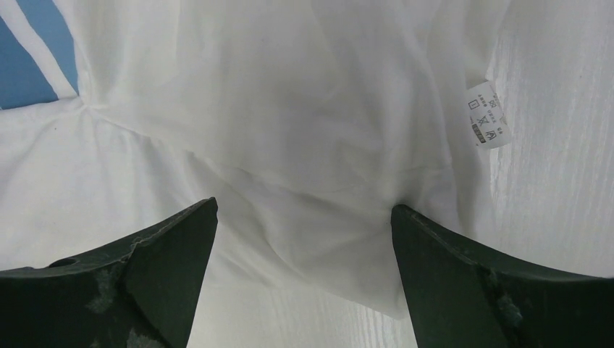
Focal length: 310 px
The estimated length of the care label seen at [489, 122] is 3 centimeters.
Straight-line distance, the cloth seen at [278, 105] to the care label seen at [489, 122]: 9 centimeters.
